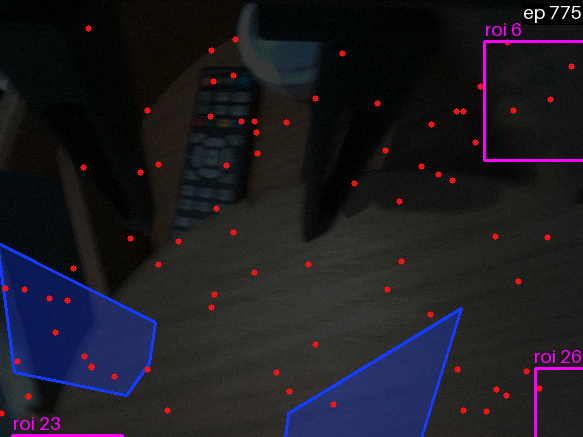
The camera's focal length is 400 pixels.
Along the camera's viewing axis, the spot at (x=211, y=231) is 18.2 cm out.
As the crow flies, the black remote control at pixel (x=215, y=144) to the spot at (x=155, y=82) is 7.6 cm.
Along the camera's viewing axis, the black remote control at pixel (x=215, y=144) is 29.5 cm out.
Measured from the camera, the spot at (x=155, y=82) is 30.8 cm away.
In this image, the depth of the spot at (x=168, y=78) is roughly 31.2 cm.
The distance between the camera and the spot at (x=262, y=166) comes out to 29.9 cm.
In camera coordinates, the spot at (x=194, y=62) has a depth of 31.4 cm.
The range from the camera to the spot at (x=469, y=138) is 26.7 cm.
